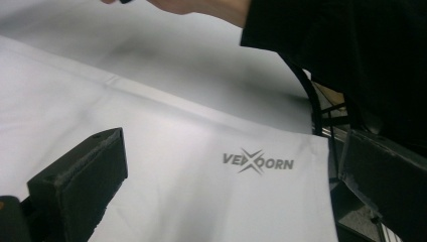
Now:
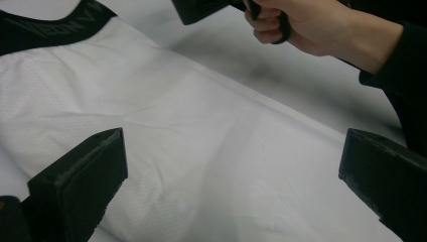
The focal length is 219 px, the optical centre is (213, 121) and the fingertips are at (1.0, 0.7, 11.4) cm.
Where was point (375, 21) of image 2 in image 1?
out of view
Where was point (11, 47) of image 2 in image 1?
out of view
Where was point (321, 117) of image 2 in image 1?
[206, 98]
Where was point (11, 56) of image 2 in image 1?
out of view
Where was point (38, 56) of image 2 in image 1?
out of view
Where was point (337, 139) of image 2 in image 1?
[224, 123]
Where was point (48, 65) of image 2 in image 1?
out of view
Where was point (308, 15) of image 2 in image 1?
out of view
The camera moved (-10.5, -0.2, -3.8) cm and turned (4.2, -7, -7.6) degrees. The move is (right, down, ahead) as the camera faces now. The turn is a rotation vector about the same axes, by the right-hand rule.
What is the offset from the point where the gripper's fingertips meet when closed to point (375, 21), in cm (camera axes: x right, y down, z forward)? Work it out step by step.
In image 1: out of view, so can't triangulate
Depth ≈ 21.9 cm
Right of the camera = (x − centre x) × depth / focal length = (375 − 213) × 21.9 / 219 = 16.2 cm
Down from the camera = (y − centre y) × depth / focal length = (21 − 121) × 21.9 / 219 = -10.0 cm
Offset = (right, down, depth) − fingertips = (16.2, -10.0, 21.9) − (1.0, 0.7, 11.4) = (15.2, -10.7, 10.5) cm
If I closed now, would that point be between the fingertips? no
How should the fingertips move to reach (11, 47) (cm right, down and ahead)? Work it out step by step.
In image 1: out of view, so can't triangulate
Depth ≈ 15.3 cm
Right of the camera = (x − centre x) × depth / focal length = (11 − 213) × 15.3 / 219 = -14.1 cm
Down from the camera = (y − centre y) × depth / focal length = (47 − 121) × 15.3 / 219 = -5.2 cm
Offset = (right, down, depth) − fingertips = (-14.1, -5.2, 15.3) − (1.0, 0.7, 11.4) = (-15.1, -5.9, 3.9) cm
If I closed now, would that point be between the fingertips? no
